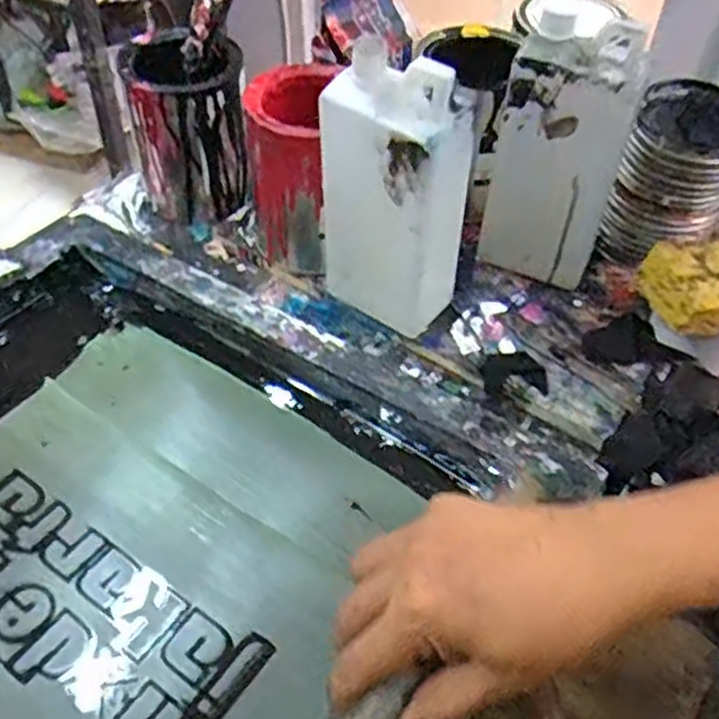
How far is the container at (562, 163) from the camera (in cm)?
60.6
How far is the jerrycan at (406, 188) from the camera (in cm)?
56.2
